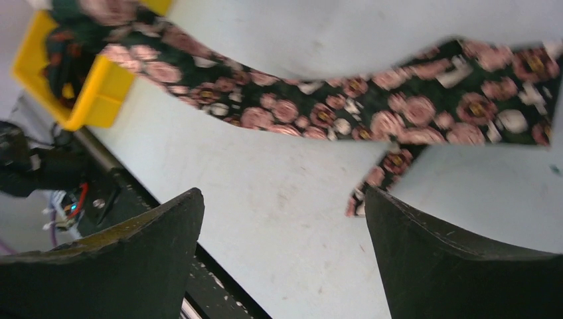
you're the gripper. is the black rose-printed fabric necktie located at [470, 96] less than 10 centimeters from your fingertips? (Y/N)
N.
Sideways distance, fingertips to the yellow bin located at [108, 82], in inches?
9.9 inches to the left or so.
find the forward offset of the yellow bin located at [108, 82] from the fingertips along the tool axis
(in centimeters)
I'd say 26.3 centimeters.
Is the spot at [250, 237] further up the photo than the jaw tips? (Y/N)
N.
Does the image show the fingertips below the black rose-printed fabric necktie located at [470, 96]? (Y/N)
Y.
